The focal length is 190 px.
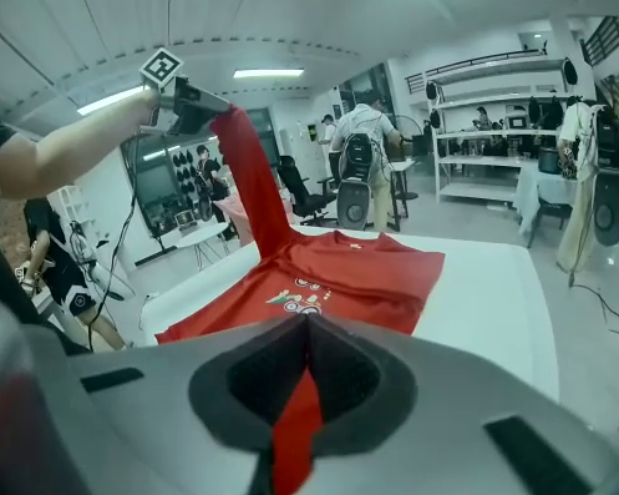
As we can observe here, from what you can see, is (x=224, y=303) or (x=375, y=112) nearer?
(x=224, y=303)

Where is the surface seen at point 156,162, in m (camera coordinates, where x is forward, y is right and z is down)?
(3.108, -3.317, -1.731)

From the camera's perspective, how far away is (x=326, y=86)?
145.17 inches

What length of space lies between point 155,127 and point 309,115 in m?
5.27

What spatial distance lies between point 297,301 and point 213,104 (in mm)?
419

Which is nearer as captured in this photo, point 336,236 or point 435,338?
point 435,338

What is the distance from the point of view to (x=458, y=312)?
24.2 centimetres

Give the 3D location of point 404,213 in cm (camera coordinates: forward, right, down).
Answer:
(240.8, 130.8, -44.1)

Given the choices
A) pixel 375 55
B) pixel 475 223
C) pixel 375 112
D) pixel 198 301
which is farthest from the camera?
pixel 375 55

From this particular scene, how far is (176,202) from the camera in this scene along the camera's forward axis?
11.690ft

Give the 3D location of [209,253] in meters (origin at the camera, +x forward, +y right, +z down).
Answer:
(2.832, -1.598, 0.127)

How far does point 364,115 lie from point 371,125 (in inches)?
4.42

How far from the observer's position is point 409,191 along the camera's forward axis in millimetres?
3229

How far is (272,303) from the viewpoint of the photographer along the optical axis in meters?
0.37

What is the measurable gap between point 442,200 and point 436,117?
124.4cm

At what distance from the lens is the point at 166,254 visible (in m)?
3.37

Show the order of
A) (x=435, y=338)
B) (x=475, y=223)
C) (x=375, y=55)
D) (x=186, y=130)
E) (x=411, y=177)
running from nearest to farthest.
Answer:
(x=435, y=338) → (x=186, y=130) → (x=475, y=223) → (x=375, y=55) → (x=411, y=177)

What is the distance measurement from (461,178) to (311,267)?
371.7 cm

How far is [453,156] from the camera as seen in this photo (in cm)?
232.4

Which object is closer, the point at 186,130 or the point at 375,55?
the point at 186,130

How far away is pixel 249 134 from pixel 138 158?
458.6 centimetres

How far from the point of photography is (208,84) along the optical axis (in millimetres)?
2413

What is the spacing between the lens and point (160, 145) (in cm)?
303.8
